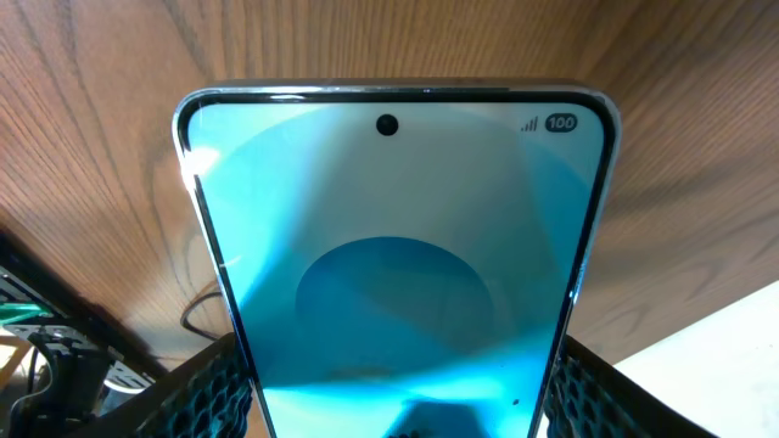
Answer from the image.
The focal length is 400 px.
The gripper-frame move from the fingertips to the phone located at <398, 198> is 0.002 meters right, 0.045 meters up and 0.007 meters back.
